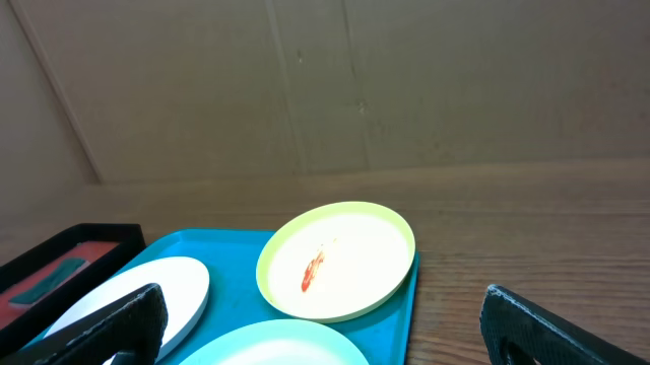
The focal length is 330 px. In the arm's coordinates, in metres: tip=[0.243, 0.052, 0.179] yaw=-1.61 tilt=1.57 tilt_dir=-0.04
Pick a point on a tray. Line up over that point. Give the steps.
Tray: at (226, 248)
Going straight down, the gripper lands: below the image
Error right in the image ≈ -0.185 m
Error up in the image ≈ 0.331 m
Image right, in the arm's axes = (cos(yaw), sin(yaw)) = (cos(-1.61), sin(-1.61)) = (-0.039, -0.999)
Image up, in the arm's axes = (-sin(yaw), cos(yaw)) = (0.999, -0.039)
Move = error right * image right + error up * image up = -0.185 * (-0.039, -0.999) + 0.331 * (0.999, -0.039) = (0.338, 0.172) m
New position = tip + move = (0.243, 0.052) + (0.338, 0.172) = (0.581, 0.224) m
Distance to move = sqrt(0.338^2 + 0.172^2) = 0.379 m
Already lined up (within 0.02 m)? 0.379 >= 0.02, so no
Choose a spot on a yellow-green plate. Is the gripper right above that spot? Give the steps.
Yellow-green plate: at (335, 262)
Going straight down, the gripper lands: below the image
Error right in the image ≈ -0.021 m
Error up in the image ≈ 0.246 m
Image right, in the arm's axes = (cos(yaw), sin(yaw)) = (cos(-1.61), sin(-1.61)) = (-0.039, -0.999)
Image up, in the arm's axes = (-sin(yaw), cos(yaw)) = (0.999, -0.039)
Move = error right * image right + error up * image up = -0.021 * (-0.039, -0.999) + 0.246 * (0.999, -0.039) = (0.247, 0.011) m
New position = tip + move = (0.243, 0.052) + (0.247, 0.011) = (0.490, 0.063) m
Distance to move = sqrt(0.247^2 + 0.011^2) = 0.247 m
Lined up (within 0.02 m)? 0.247 >= 0.02, so no
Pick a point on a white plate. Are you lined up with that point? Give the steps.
White plate: at (179, 273)
Going straight down, the gripper lands: below the image
Error right in the image ≈ -0.231 m
Error up in the image ≈ 0.271 m
Image right, in the arm's axes = (cos(yaw), sin(yaw)) = (cos(-1.61), sin(-1.61)) = (-0.039, -0.999)
Image up, in the arm's axes = (-sin(yaw), cos(yaw)) = (0.999, -0.039)
Move = error right * image right + error up * image up = -0.231 * (-0.039, -0.999) + 0.271 * (0.999, -0.039) = (0.280, 0.220) m
New position = tip + move = (0.243, 0.052) + (0.280, 0.220) = (0.523, 0.272) m
Distance to move = sqrt(0.280^2 + 0.220^2) = 0.356 m
Lined up (within 0.02 m)? 0.356 >= 0.02, so no
